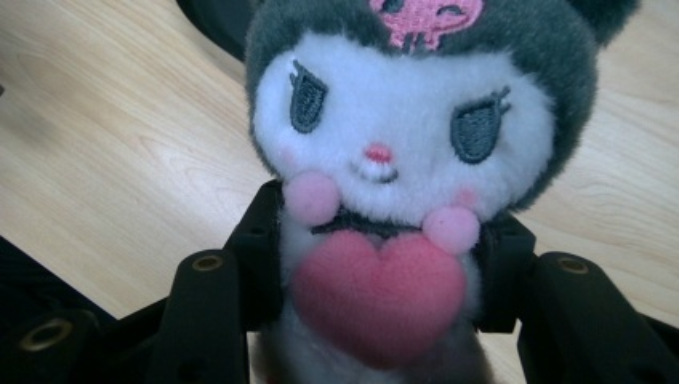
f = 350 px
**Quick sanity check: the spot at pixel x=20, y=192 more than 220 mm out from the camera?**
yes

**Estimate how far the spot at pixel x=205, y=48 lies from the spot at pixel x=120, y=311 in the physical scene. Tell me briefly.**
roughly 224 mm

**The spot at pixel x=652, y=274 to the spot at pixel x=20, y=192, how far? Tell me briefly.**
Approximately 491 mm.

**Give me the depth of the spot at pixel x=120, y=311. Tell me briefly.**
Maybe 286 mm.

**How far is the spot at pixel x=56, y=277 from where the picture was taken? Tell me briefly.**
It's 295 mm away.

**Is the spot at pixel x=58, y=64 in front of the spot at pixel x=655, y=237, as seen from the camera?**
no

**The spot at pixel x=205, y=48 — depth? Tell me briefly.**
Maybe 266 mm.

